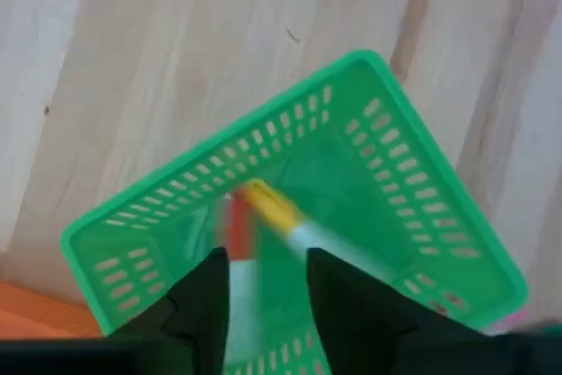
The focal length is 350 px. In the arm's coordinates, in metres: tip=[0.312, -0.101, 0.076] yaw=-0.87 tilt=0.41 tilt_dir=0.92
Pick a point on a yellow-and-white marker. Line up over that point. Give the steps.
Yellow-and-white marker: pixel (289, 222)
Spot straight below the gripper: (266, 241)
Offset right in the image ≈ 0.013 m
Offset up in the image ≈ 0.010 m
Image right, in the arm's axes = (cos(yaw), sin(yaw)) = (cos(-0.87), sin(-0.87)) = (0.645, -0.764)
Image up, in the arm's axes = (-sin(yaw), cos(yaw)) = (0.764, 0.645)
Move = offset right × image right + offset up × image up = 0.013 × (0.645, -0.764) + 0.010 × (0.764, 0.645) = (0.016, -0.003) m
Goal = tip + move = (0.312, -0.101) + (0.016, -0.003) = (0.328, -0.104) m
Length of the move = √(0.016² + (-0.003)²) = 0.016 m
Lined up already (within 0.02 m)? 0.016 < 0.02, so yes
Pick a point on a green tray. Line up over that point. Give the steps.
Green tray: pixel (426, 222)
Spot straight below the gripper: (266, 241)
Offset right in the image ≈ 0.073 m
Offset up in the image ≈ 0.010 m
Image right, in the arm's axes = (cos(yaw), sin(yaw)) = (cos(-0.87), sin(-0.87)) = (0.645, -0.764)
Image up, in the arm's axes = (-sin(yaw), cos(yaw)) = (0.764, 0.645)
Move = offset right × image right + offset up × image up = 0.073 × (0.645, -0.764) + 0.010 × (0.764, 0.645) = (0.055, -0.049) m
Goal = tip + move = (0.312, -0.101) + (0.055, -0.049) = (0.367, -0.150) m
Length of the move = √(0.055² + (-0.049)²) = 0.074 m
Lined up already (within 0.02 m)? 0.074 ≥ 0.02, so no
